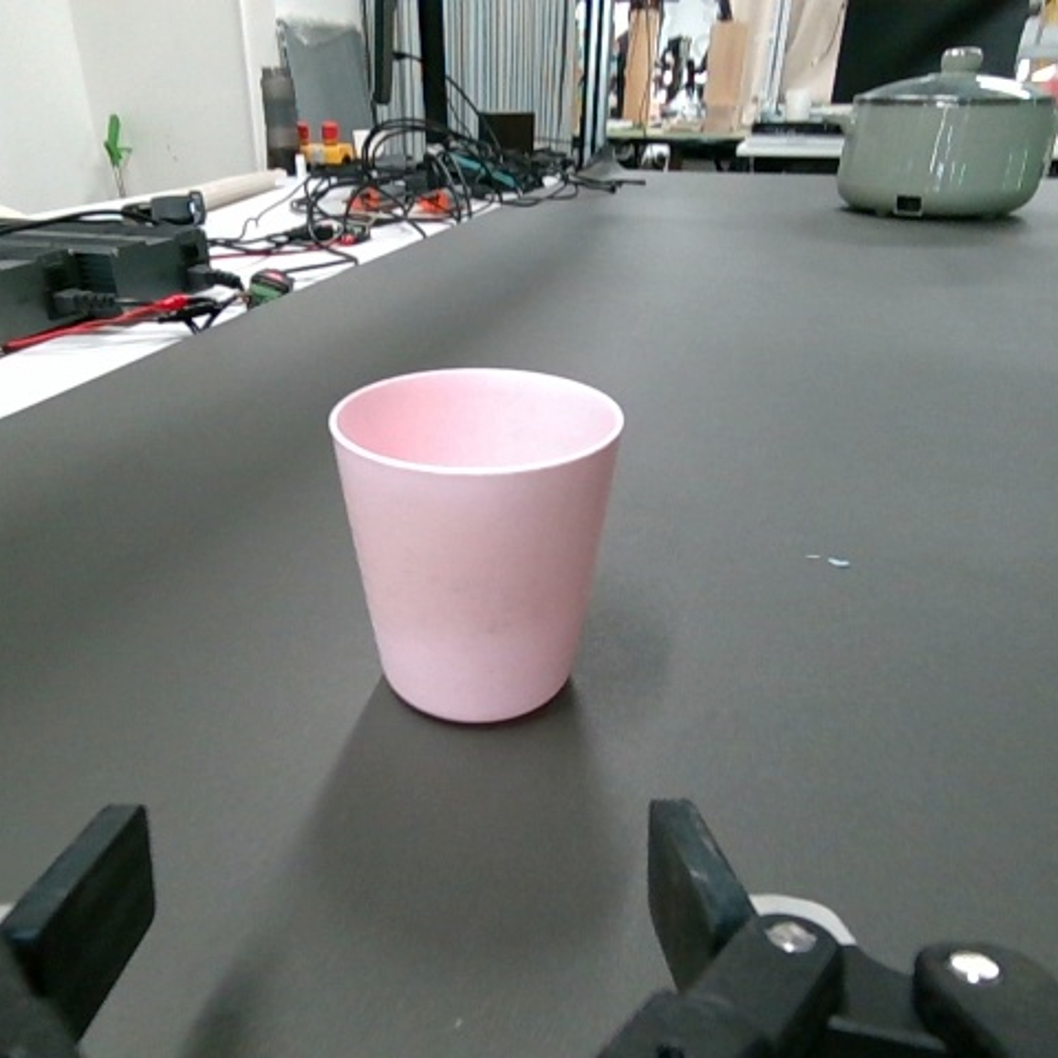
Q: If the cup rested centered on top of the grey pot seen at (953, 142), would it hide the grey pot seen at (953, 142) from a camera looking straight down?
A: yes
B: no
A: B
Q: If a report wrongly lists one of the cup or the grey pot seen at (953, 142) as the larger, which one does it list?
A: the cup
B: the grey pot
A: A
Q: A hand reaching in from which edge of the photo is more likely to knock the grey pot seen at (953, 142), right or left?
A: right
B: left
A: A
